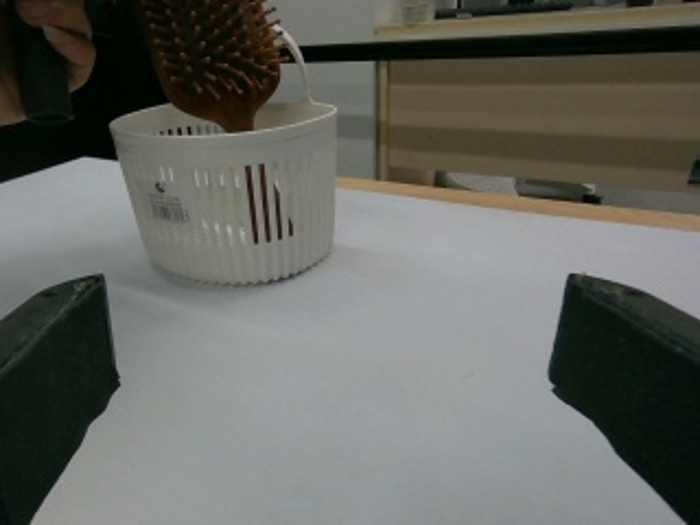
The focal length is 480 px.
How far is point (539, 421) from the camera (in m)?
0.195
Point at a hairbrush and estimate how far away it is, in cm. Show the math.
Position in the image: (211, 47)
Edge pixels: (154, 66), (278, 66)
Size in the image = 278 - 154 = 124 px
Real size ≈ 8.0 cm
Depth = focal length × real size / size in the image = 480 × 8.0 / 124 = 31.0 cm
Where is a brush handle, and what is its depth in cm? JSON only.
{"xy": [38, 60], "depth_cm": 24.3}
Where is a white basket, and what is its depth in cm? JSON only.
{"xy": [230, 191], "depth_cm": 28.2}
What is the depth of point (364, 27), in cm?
137.5
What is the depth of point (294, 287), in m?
0.310
